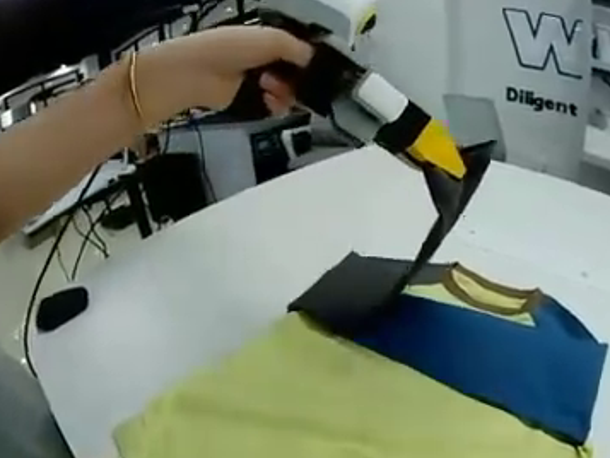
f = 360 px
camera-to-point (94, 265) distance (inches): 23.1
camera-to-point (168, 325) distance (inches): 15.8
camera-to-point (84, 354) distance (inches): 14.4
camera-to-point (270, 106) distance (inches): 9.4
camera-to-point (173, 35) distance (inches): 180.1
